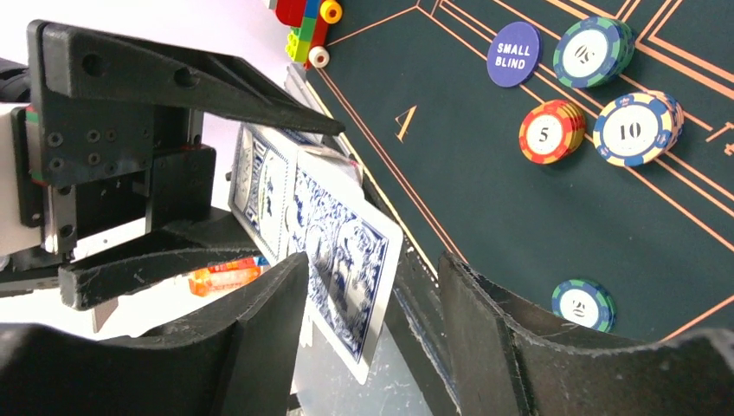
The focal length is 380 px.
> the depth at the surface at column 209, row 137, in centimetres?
I'd estimate 64.7 centimetres.
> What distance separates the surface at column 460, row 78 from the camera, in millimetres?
The depth is 338 millimetres.
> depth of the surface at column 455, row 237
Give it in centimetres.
That's 35.9 centimetres.
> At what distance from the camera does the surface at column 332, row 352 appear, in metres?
Depth: 0.597 metres.
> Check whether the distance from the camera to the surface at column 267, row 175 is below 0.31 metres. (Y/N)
Y
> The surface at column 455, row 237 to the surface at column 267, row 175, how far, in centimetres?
22.4 centimetres or so.
